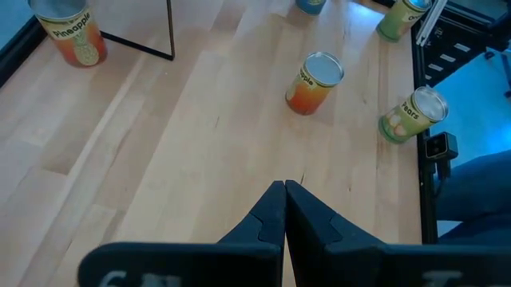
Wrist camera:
(1) Measure how far the orange can at pixel (x=320, y=76) is from the gripper's fingertips. Give it in centimeters.
Solution: About 33.5 centimeters straight-line.
(2) Quick one: fingertip distance to the green can at pixel (x=423, y=111), in centimeters?
Solution: 42.2 centimeters in a straight line.
